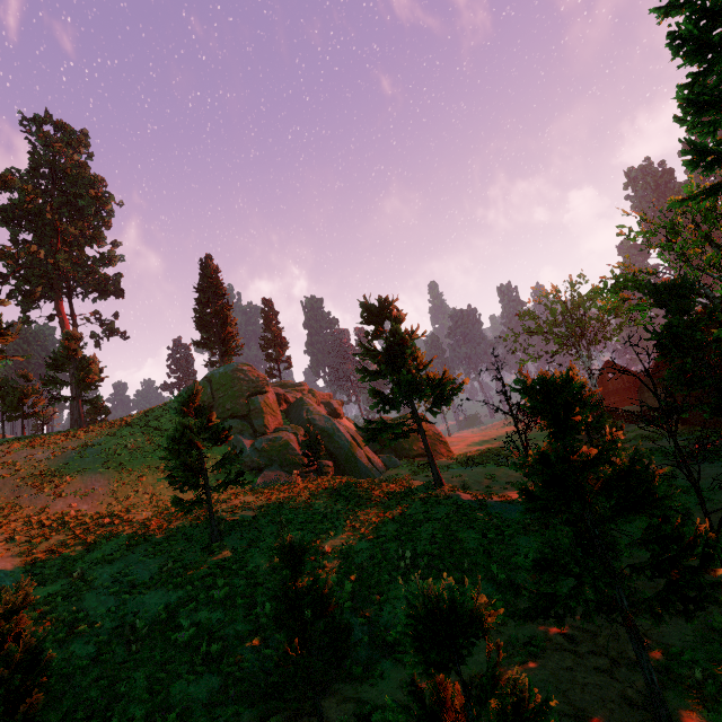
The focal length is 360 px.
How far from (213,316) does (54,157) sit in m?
31.6

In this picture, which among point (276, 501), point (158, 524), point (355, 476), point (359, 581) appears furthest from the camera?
point (355, 476)

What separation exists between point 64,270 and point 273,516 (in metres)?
40.3

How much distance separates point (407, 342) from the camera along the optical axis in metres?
19.0

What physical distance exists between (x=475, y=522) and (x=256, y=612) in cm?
909

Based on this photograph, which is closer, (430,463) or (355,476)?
(430,463)

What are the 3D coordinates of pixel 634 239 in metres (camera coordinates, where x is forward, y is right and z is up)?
(20.88, 15.82, 7.01)

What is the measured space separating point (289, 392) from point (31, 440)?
23.3 m

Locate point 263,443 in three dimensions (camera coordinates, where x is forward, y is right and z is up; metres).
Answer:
(26.78, -7.24, -6.15)

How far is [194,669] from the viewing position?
8.60m

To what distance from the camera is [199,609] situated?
10391mm

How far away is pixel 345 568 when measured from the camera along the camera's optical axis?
12.4 metres

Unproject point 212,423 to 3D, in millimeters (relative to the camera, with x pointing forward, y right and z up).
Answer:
(14133, -5808, -2451)

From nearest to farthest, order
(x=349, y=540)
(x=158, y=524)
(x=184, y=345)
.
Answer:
(x=349, y=540), (x=158, y=524), (x=184, y=345)

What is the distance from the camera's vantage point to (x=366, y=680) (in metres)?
8.15

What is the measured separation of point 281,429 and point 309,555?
1622cm

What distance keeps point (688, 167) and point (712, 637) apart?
12711 millimetres

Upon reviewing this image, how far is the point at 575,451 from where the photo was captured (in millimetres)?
7395

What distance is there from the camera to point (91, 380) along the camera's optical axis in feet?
99.0

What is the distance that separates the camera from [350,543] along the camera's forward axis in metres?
13.9

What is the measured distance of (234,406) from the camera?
1141 inches

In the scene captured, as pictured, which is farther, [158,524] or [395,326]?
[395,326]

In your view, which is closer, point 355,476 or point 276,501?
point 276,501
